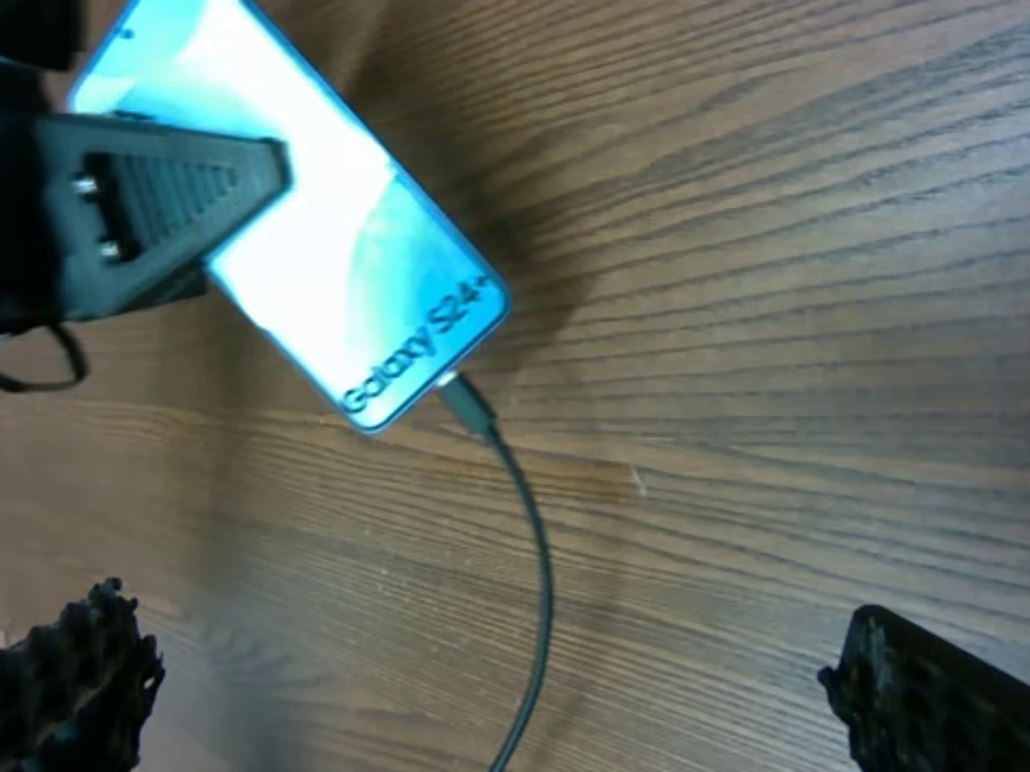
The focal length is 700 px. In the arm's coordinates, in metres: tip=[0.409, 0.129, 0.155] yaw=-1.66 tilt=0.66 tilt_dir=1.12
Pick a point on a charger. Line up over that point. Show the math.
Charger: at (546, 580)
Spot straight below the gripper: (810, 407)
Error right in the image: about -0.099 m
Error up in the image: about -0.092 m
Image right, in the arm's axes = (cos(yaw), sin(yaw)) = (cos(-1.66), sin(-1.66)) = (-0.089, -0.996)
Image up, in the arm's axes = (-sin(yaw), cos(yaw)) = (0.996, -0.089)
Move = error right * image right + error up * image up = -0.099 * (-0.089, -0.996) + (-0.092) * (0.996, -0.089) = (-0.083, 0.107) m
New position = tip + move = (0.409, 0.129) + (-0.083, 0.107) = (0.326, 0.236) m
Distance to move = sqrt((-0.083)^2 + 0.107^2) = 0.135 m
Already lined up (within 0.02 m)? 0.135 >= 0.02, so no
